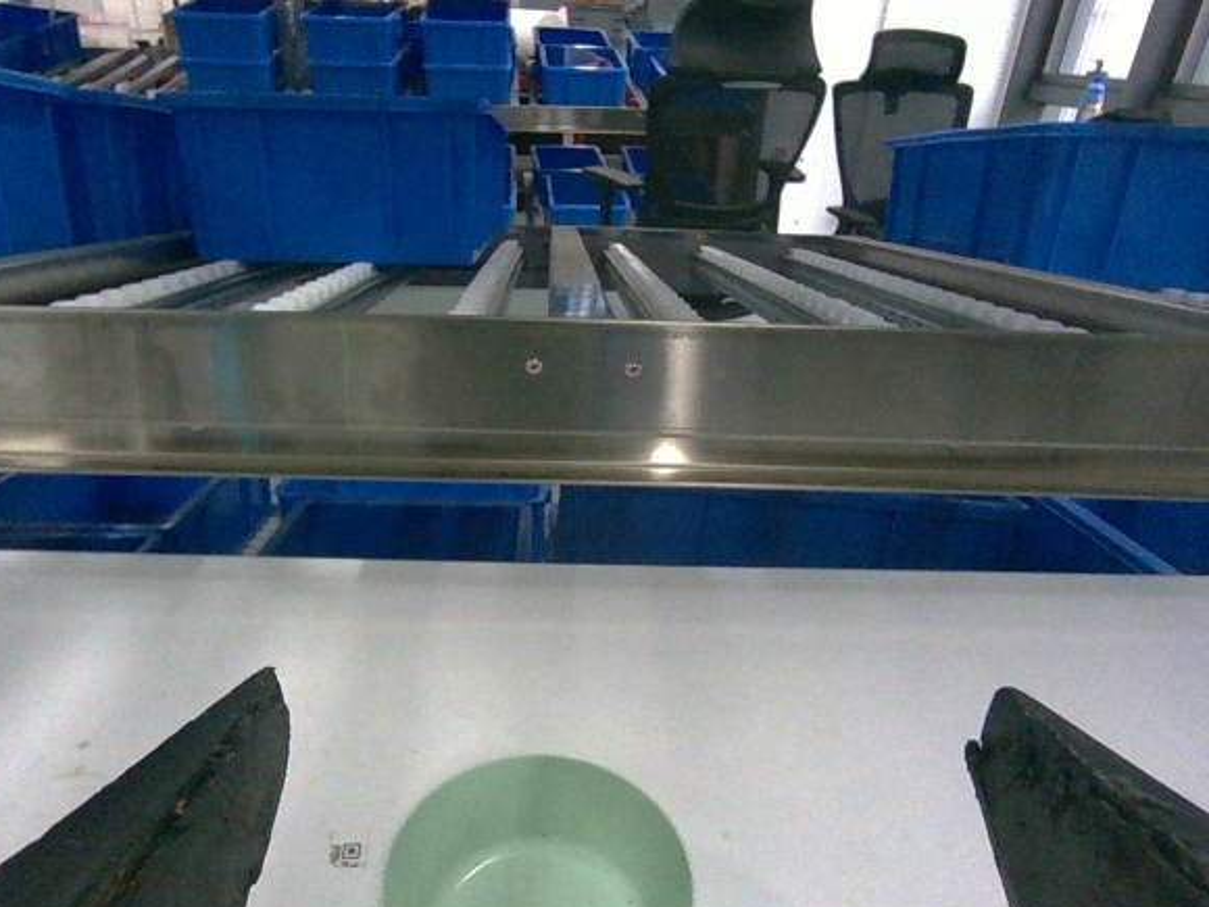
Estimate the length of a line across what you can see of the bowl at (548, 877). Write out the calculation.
Real size ≈ 12.0 cm
Edges: (382, 877), (693, 877)
Size in pixels = 693 - 382 = 311 px
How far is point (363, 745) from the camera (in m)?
0.433
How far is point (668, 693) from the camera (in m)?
0.476
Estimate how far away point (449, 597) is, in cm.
54.8
